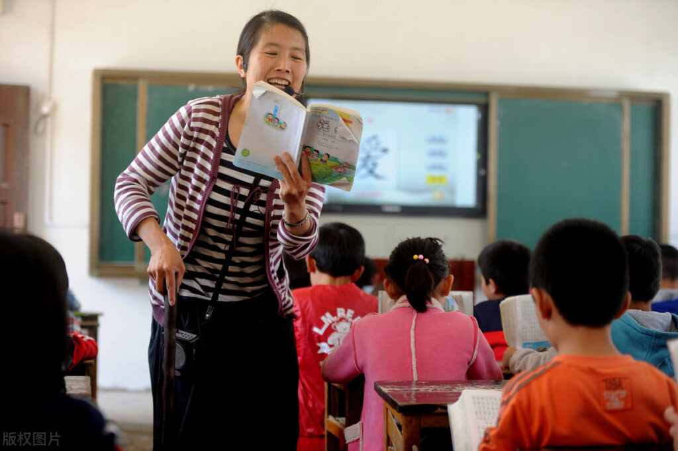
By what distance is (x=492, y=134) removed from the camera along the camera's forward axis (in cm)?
434

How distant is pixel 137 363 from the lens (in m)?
4.36

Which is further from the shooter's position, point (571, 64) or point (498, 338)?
point (571, 64)

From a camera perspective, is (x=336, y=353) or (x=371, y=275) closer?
(x=336, y=353)

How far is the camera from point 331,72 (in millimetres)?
4410

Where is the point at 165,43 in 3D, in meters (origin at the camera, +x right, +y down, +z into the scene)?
(-1.20, -1.25, 4.36)

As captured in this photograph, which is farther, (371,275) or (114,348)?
(114,348)

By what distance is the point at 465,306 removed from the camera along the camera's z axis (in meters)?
2.09

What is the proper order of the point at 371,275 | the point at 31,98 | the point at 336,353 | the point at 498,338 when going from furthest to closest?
the point at 31,98, the point at 371,275, the point at 498,338, the point at 336,353

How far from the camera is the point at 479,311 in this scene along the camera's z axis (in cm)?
221

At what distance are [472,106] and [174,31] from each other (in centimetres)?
213

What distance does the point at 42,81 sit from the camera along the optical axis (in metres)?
4.32

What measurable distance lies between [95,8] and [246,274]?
374 centimetres

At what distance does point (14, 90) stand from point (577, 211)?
3942 millimetres

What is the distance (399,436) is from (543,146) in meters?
3.48

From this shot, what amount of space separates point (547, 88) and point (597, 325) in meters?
3.73

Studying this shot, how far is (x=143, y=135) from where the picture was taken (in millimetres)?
4242

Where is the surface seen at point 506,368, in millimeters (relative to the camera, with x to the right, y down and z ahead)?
(461, 394, 1742)

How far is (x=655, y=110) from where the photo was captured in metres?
4.52

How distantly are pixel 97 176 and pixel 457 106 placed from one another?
247 centimetres

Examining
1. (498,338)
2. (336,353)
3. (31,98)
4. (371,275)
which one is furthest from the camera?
(31,98)

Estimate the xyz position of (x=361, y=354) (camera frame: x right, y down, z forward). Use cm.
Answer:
(6, 35, 171)

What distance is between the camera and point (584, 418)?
95 cm
